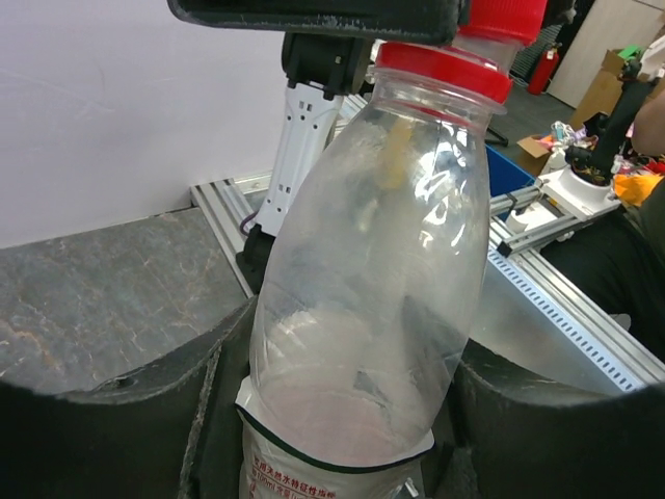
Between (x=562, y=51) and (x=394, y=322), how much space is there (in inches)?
172.33

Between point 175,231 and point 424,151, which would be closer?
point 424,151

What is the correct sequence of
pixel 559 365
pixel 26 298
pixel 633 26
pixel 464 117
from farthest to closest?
1. pixel 633 26
2. pixel 559 365
3. pixel 26 298
4. pixel 464 117

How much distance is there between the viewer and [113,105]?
63.3 centimetres

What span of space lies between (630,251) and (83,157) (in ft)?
3.72

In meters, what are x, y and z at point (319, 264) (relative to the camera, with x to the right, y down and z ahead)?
(-0.004, 0.003, 0.090)

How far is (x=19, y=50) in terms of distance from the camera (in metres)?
0.53

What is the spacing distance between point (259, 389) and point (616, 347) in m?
0.82

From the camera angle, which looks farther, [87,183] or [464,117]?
[87,183]

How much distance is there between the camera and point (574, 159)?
0.94 meters

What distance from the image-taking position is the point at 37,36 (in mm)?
528

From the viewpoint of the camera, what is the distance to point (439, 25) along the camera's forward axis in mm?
72

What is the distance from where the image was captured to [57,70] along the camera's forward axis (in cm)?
56.4

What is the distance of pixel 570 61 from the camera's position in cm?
352.3

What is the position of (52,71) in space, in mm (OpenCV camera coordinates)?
(-400, -251, 562)

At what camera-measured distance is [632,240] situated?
939 mm

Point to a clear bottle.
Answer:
(364, 291)

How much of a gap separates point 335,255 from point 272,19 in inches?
2.32
